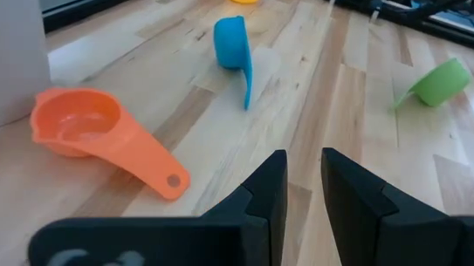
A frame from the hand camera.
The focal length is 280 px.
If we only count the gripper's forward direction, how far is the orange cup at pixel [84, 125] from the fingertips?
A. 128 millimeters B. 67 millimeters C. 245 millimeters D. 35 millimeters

A. 128 millimeters

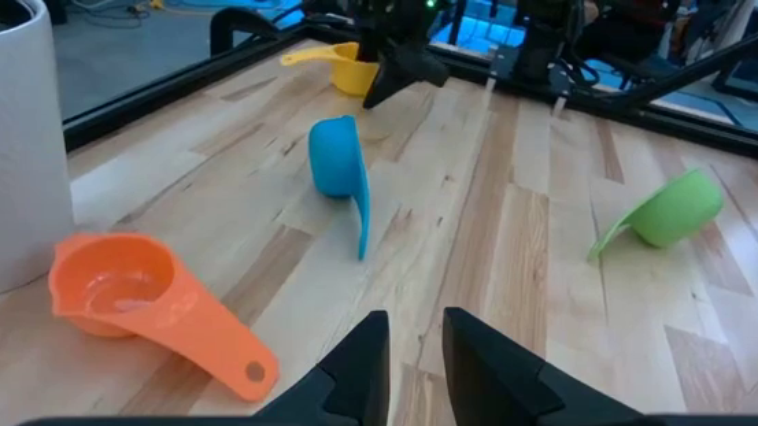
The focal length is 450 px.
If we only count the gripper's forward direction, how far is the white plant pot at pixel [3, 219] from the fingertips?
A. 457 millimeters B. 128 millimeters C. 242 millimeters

B. 128 millimeters

